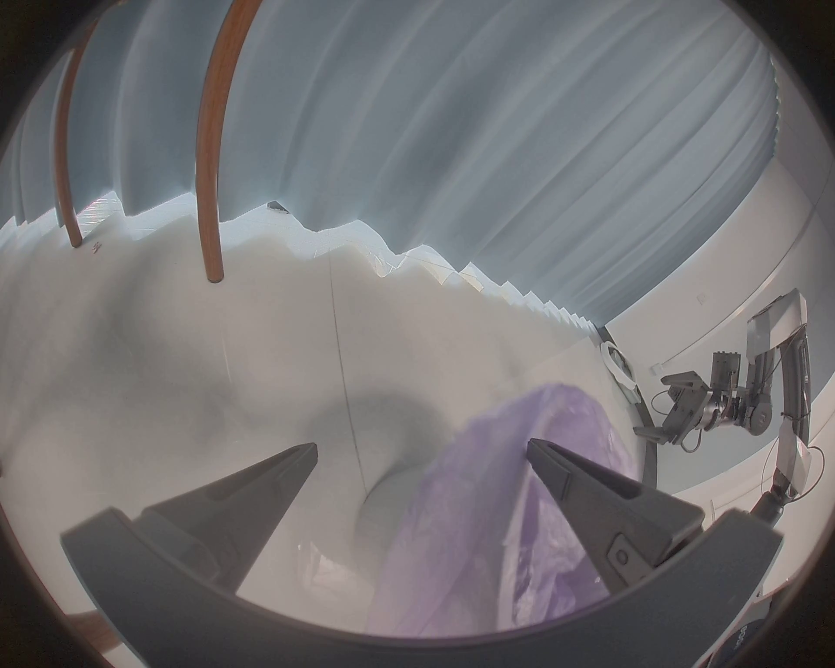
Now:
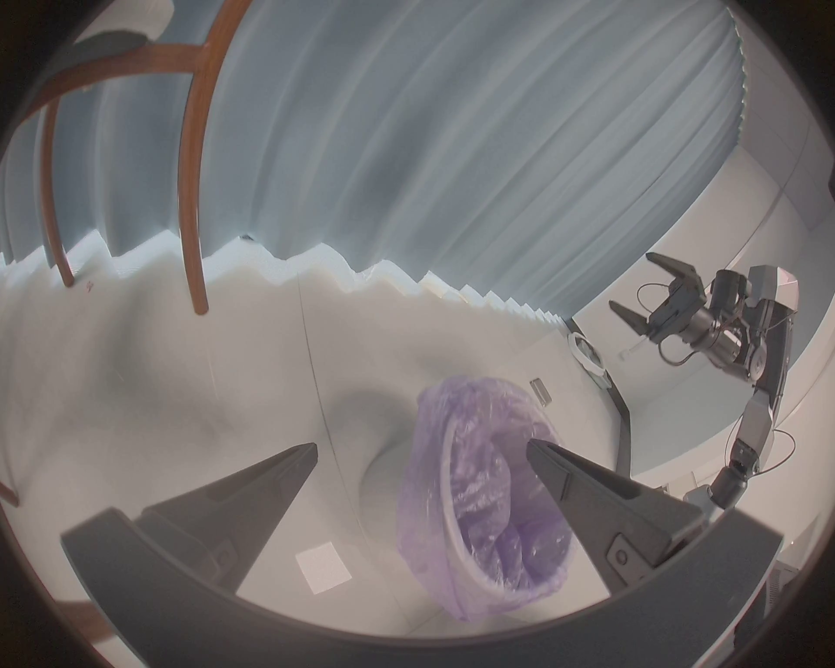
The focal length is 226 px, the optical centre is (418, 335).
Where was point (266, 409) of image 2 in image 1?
[280, 397]
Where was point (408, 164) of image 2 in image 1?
[462, 135]
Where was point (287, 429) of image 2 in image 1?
[302, 423]
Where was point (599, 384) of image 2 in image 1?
[628, 398]
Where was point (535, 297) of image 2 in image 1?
[572, 301]
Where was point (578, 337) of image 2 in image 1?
[611, 346]
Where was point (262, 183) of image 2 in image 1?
[297, 144]
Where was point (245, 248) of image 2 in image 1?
[272, 216]
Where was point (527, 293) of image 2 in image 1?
[566, 296]
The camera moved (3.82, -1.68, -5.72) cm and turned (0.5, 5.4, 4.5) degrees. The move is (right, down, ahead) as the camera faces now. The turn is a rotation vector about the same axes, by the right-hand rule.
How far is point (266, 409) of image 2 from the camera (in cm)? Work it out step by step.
Match in image 1: (280, 397)
Lens distortion: too large to triangulate
Depth by eye ~ 29.5 cm
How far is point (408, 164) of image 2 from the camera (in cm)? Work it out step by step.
Match in image 1: (462, 135)
Lens distortion: too large to triangulate
Depth by eye ~ 36.6 cm
